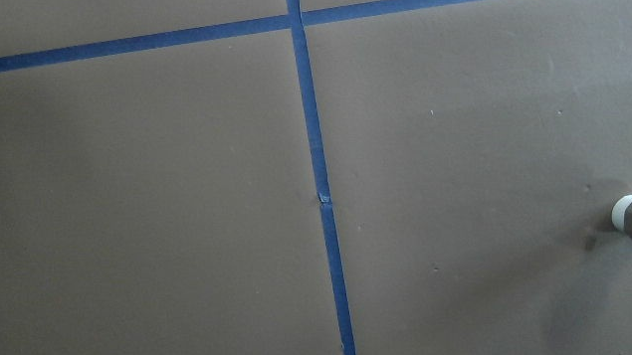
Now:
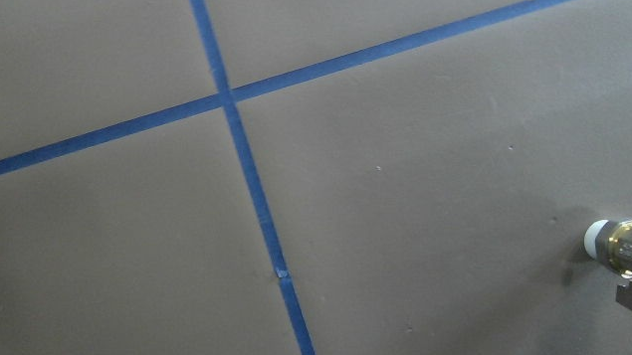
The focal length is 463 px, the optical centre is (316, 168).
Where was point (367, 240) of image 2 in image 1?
[409, 179]
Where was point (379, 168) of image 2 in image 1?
[432, 112]
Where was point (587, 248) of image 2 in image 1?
[614, 219]
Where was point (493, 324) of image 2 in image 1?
[513, 276]
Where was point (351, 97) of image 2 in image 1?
[416, 39]
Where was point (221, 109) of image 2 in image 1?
[289, 31]
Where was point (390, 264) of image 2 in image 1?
[427, 205]
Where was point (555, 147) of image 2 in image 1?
[602, 118]
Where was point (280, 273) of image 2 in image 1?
[322, 198]
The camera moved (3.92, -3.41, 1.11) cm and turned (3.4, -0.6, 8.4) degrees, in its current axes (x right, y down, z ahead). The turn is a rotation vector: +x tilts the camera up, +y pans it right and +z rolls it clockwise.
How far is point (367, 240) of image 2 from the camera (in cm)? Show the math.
Match in image 1: (409, 179)
Lens distortion: small
Corrected for the turn = (409, 179) rotated by (-3.4, 0.6, -8.4) degrees = (417, 192)
Parallax in x = 417 - 367 = 50 px
Pixels from centre = 417 - 316 = 101 px
Depth = (focal length · move right - pixels from centre · move ahead) / parallax = (463 · 3.92 - 101 · 1.11) / 50 = (1814.96 - 112.11) / 50 = 1702.85 / 50 = 34.1 cm
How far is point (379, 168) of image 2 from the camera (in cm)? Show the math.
Match in image 1: (432, 112)
Lens distortion: small
Corrected for the turn = (432, 112) rotated by (-3.4, 0.6, -8.4) degrees = (429, 123)
Parallax in x = 429 - 379 = 50 px
Pixels from centre = 429 - 316 = 113 px
Depth = (focal length · move right - pixels from centre · move ahead) / parallax = (463 · 3.92 - 113 · 1.11) / 50 = (1814.96 - 125.43) / 50 = 1689.53 / 50 = 33.8 cm
